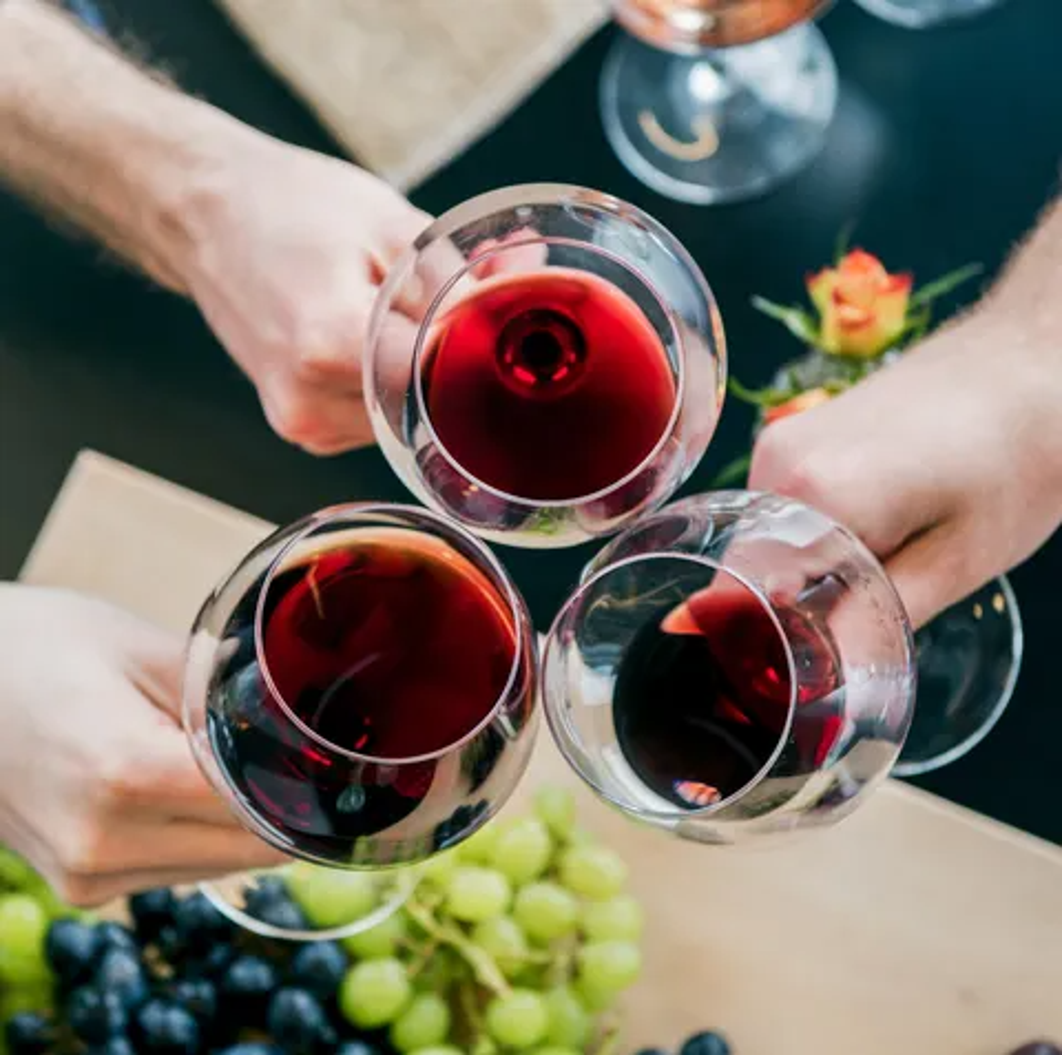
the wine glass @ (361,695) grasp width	96 millimeters.
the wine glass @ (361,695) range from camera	684 millimeters.
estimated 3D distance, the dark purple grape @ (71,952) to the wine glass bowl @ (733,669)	244 millimeters.
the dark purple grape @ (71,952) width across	21 millimeters.
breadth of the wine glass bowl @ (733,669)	93 millimeters.
